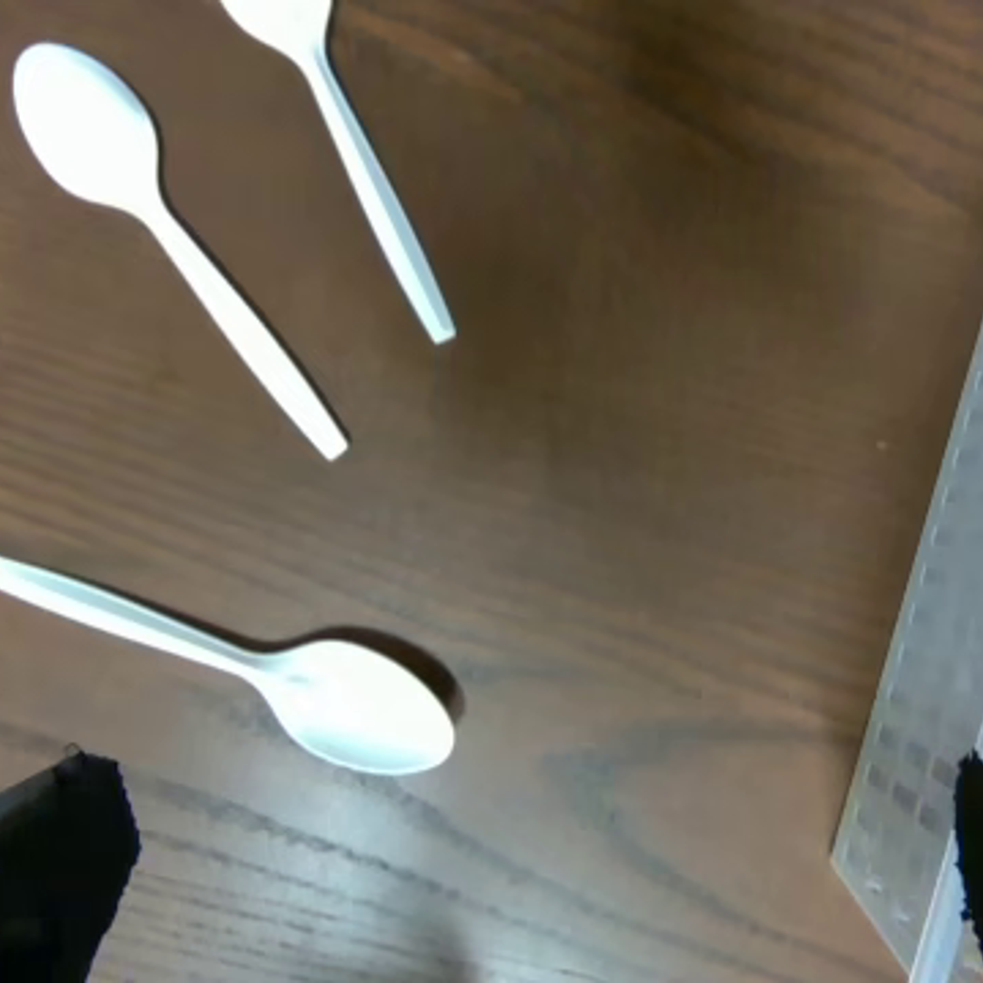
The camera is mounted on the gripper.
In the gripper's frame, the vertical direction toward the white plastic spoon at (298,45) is up.
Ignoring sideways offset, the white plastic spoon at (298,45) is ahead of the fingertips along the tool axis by 253 millimetres.
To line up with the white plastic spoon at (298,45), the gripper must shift left.
